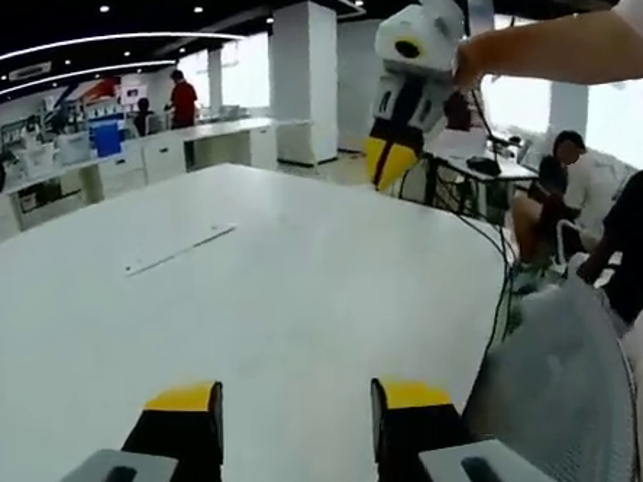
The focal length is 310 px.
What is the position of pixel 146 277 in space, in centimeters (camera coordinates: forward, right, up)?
(50.3, -32.3, -6.8)

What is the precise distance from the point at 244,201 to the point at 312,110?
11.789ft

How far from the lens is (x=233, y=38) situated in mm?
5034

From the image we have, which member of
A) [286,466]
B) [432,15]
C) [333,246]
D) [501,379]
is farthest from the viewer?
[333,246]

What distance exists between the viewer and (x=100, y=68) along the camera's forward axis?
15.034ft

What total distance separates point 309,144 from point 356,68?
1777 millimetres

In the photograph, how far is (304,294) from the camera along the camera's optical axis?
48.5 cm

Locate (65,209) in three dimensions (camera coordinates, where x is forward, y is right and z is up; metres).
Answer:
(2.838, -3.164, 0.402)

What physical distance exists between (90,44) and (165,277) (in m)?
6.408

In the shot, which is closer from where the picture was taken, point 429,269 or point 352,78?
point 429,269

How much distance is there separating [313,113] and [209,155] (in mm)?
1637

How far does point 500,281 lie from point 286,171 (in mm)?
3781

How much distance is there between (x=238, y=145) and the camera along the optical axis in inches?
119.35

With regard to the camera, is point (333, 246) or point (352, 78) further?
point (352, 78)

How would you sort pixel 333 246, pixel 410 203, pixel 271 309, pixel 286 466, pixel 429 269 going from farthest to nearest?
pixel 410 203
pixel 333 246
pixel 429 269
pixel 271 309
pixel 286 466

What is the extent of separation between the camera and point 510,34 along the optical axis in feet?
0.805

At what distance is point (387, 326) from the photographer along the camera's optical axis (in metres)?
0.420

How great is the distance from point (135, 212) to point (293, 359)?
0.720 metres

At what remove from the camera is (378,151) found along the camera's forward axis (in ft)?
0.918

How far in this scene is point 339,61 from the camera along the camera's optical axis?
4.682 metres

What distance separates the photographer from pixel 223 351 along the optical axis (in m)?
0.364

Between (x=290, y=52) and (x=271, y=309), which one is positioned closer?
(x=271, y=309)

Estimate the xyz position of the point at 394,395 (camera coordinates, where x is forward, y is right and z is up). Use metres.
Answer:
(0.093, 0.026, -0.052)
